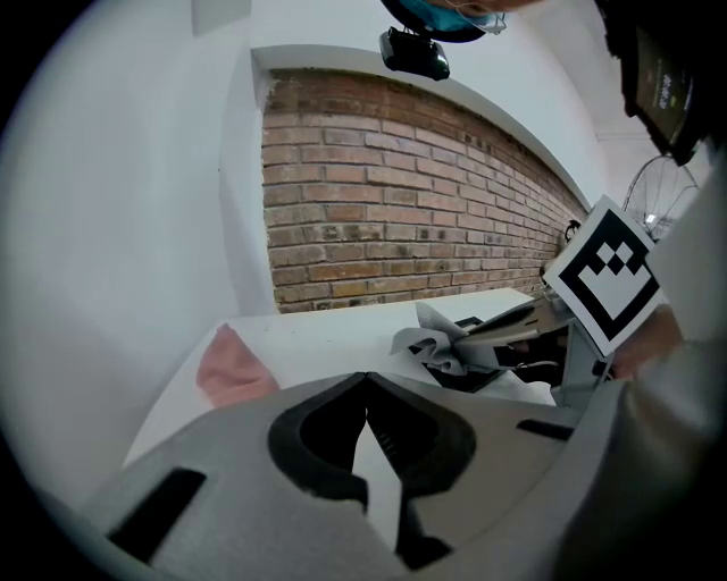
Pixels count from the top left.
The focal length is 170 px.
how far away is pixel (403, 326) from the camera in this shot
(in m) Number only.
0.286
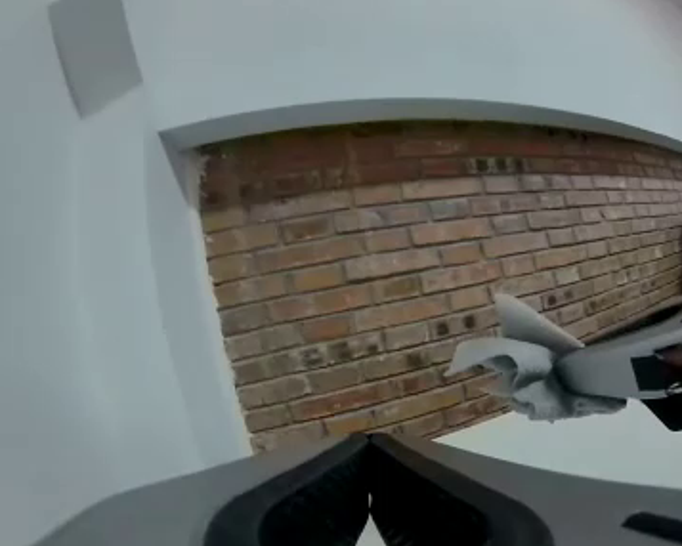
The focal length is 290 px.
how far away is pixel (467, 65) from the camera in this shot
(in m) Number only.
0.572
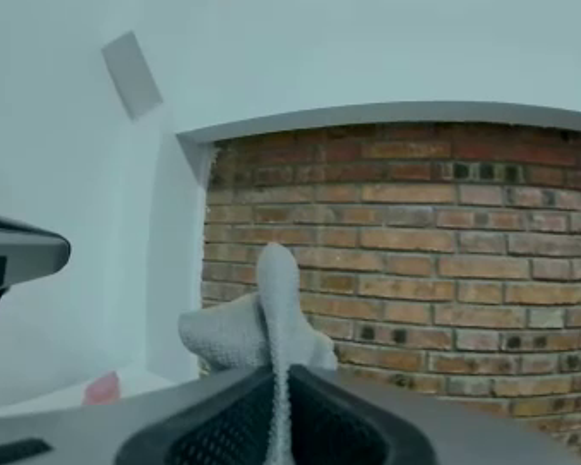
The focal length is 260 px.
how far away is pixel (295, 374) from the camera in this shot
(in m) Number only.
0.094
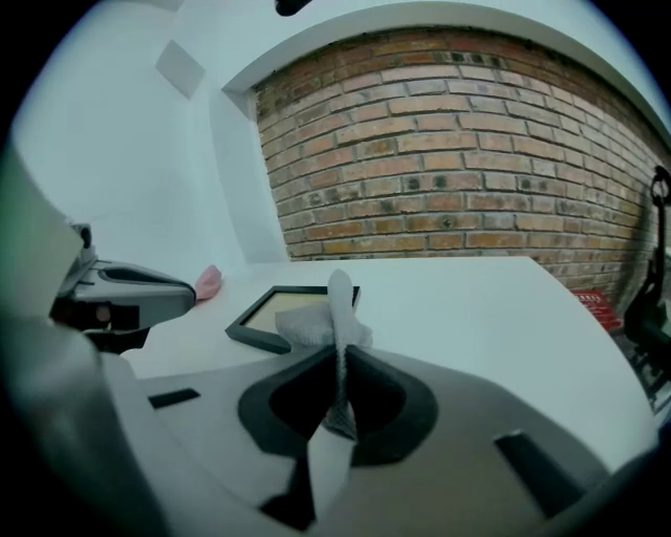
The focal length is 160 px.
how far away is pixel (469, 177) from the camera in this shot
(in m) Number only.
0.343
